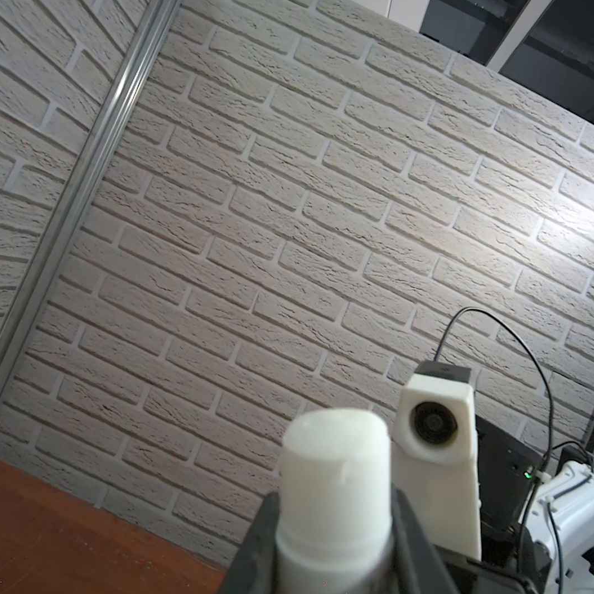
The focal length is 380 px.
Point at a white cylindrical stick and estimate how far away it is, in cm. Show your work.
Location: (332, 537)
Endpoints: (280, 510), (390, 512)
Apparent span = sqrt((390 - 280)^2 + (512 - 510)^2) = 110 px
Physical span: about 2.2 cm
Distance = focal length * physical span / apparent span = 380 * 2.2 / 110 = 7.6 cm
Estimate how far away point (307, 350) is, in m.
0.681
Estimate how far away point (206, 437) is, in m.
0.678
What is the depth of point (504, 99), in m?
0.682
